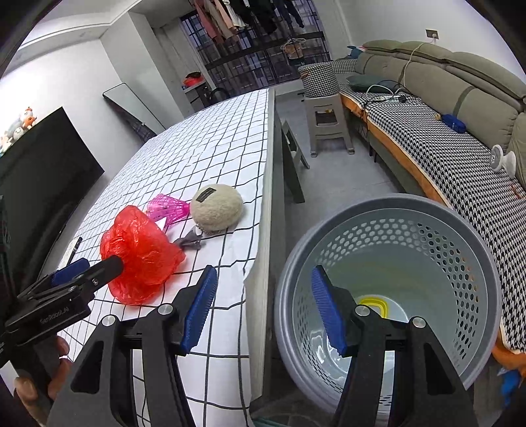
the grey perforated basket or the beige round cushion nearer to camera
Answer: The beige round cushion
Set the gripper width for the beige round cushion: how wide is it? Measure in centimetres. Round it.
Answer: 6 cm
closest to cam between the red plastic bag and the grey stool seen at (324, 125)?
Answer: The red plastic bag
